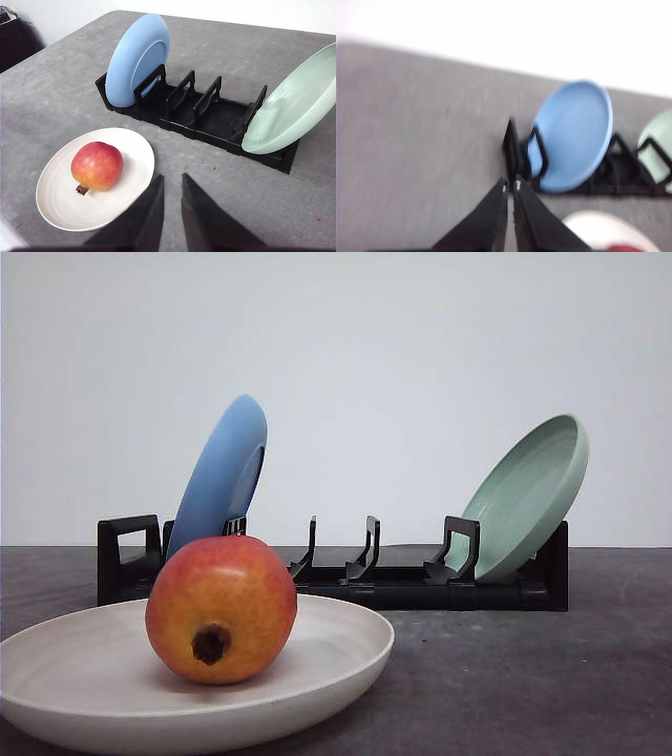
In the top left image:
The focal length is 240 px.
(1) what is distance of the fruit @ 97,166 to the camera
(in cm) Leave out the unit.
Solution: 36.4
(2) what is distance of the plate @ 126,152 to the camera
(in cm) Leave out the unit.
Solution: 45.1
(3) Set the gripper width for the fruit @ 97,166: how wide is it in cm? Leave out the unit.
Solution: 7.7
